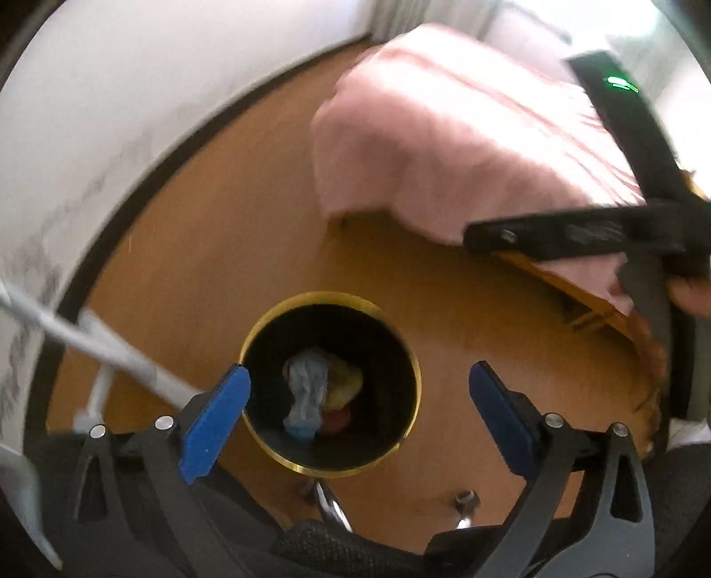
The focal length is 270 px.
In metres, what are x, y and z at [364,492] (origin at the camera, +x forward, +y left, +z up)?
(0.469, -0.020, -0.433)

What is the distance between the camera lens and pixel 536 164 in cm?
36.0

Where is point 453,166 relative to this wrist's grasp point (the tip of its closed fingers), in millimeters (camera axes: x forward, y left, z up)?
(264, -162, 237)

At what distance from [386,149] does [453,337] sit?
473mm

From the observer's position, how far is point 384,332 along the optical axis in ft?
1.395

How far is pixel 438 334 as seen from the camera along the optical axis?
65.1 centimetres

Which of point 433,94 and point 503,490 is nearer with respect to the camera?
point 433,94

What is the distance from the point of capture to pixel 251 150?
2.713ft

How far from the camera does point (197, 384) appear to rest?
20.42 inches

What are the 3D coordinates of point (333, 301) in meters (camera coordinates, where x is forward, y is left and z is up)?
(0.409, 0.033, -0.017)

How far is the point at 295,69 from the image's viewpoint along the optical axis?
105.2cm

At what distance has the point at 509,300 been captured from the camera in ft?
2.415

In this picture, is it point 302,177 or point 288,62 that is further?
point 288,62

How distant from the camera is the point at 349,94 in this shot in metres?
0.376

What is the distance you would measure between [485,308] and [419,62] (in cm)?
69.7

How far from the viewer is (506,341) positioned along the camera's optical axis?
0.672 m

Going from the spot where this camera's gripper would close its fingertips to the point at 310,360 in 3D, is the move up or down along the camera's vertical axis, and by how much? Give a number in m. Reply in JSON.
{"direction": "down", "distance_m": 0.101}

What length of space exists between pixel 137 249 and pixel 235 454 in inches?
24.57

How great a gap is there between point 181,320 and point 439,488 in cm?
73.5

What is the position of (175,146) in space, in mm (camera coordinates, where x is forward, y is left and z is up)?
(659, 587, 469)

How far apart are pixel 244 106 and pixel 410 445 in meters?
1.305

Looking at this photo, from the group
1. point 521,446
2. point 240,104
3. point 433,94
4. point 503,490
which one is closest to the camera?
point 521,446

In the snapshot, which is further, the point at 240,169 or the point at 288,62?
the point at 288,62

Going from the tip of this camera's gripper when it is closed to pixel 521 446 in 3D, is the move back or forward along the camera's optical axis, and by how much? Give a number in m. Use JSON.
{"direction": "back", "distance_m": 0.065}

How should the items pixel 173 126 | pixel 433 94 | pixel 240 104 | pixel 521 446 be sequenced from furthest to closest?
pixel 240 104
pixel 173 126
pixel 433 94
pixel 521 446

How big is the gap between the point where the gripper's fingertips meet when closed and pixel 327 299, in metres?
0.281

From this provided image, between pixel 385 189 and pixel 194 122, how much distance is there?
738 mm
